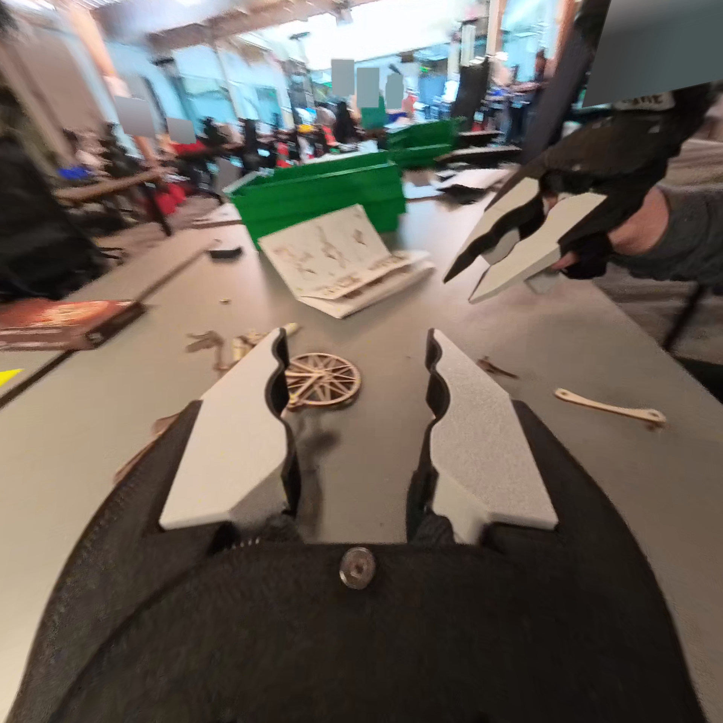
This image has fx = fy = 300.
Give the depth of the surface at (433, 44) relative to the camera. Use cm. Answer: Approx. 493.6 cm
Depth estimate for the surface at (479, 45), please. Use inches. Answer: Approx. 192.9 in
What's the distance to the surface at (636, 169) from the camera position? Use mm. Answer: Approx. 190 mm
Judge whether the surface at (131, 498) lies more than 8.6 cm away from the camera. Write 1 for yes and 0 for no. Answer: 0
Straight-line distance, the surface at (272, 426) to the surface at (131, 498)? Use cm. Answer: Approx. 3.2 cm
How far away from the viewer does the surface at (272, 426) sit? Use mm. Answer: Approx. 82 mm
